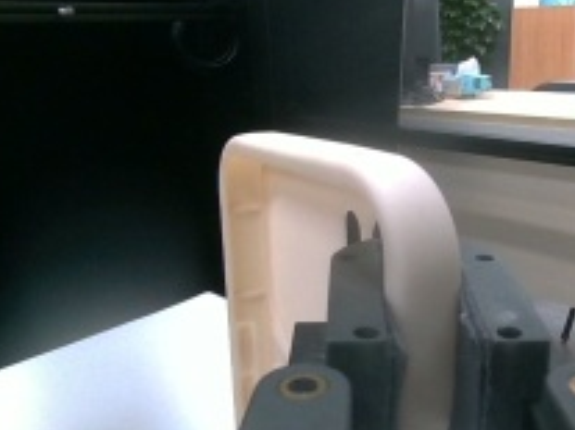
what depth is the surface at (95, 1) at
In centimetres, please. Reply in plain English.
Relative to the camera, the surface at (95, 1) sits at a depth of 143 cm.
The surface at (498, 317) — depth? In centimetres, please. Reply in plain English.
From where the picture was taken, the surface at (498, 317) is about 8 cm away.
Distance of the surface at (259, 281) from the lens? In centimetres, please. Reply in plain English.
The picture puts the surface at (259, 281) at a depth of 21 cm.
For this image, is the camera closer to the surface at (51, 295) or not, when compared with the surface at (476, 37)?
Yep.
